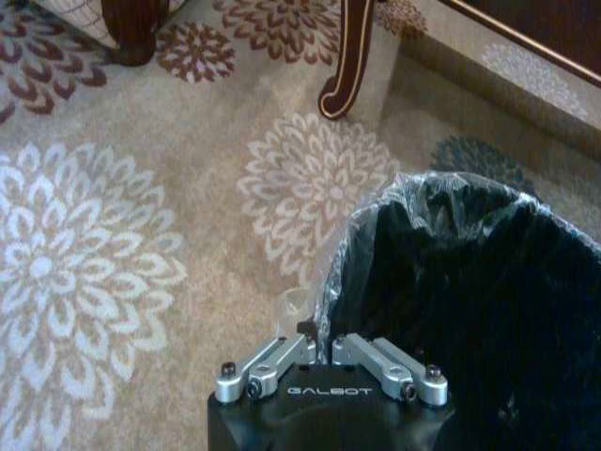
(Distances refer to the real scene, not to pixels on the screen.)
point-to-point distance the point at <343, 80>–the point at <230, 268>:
455 mm.
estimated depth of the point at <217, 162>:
681 mm.
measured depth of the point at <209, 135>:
711 mm.
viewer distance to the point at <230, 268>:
570 mm.
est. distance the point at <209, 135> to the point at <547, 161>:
1062 mm.
